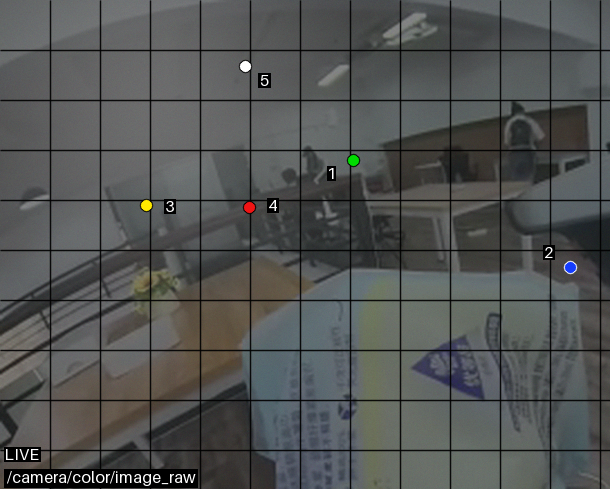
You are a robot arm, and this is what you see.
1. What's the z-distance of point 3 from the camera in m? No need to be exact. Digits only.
7.4
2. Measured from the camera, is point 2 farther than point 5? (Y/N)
N
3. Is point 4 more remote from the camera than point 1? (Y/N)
N
